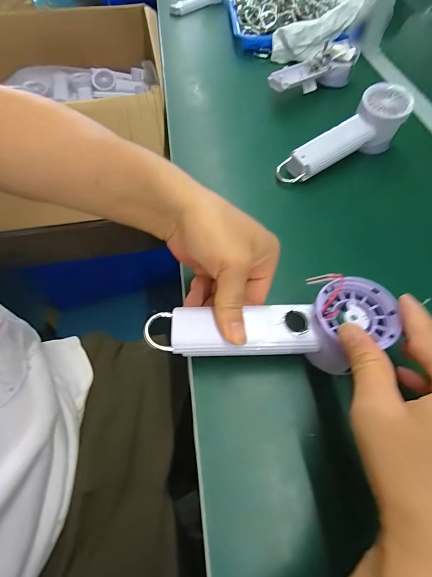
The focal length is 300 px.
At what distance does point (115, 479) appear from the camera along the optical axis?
0.33m

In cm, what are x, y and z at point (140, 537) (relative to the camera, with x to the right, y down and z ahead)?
(-7.9, 26.1, 31.8)

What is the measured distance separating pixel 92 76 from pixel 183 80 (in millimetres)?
334

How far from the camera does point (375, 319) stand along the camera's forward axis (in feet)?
0.78

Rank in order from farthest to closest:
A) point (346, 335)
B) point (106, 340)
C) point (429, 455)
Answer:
point (106, 340)
point (346, 335)
point (429, 455)

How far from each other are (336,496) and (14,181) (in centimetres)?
39.8

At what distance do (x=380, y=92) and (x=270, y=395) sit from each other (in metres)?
0.41

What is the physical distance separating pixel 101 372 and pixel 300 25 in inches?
27.14

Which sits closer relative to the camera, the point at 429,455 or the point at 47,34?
the point at 429,455

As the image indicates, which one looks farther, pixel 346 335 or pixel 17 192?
pixel 17 192

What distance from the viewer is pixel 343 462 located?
0.24 meters

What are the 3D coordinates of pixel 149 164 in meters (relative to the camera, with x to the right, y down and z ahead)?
(-0.054, -0.101, 0.249)

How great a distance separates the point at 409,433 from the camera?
0.487ft

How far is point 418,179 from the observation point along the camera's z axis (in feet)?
1.64

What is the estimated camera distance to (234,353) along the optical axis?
9.65 inches

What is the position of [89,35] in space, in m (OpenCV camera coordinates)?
(-0.365, -0.729, 0.877)

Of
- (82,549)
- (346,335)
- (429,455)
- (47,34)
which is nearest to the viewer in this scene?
(429,455)

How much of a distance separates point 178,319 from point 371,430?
15.1cm

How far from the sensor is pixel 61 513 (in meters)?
0.30

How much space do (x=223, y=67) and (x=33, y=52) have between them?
0.70 m

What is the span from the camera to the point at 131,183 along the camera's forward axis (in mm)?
255

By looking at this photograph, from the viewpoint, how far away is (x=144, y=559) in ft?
1.02
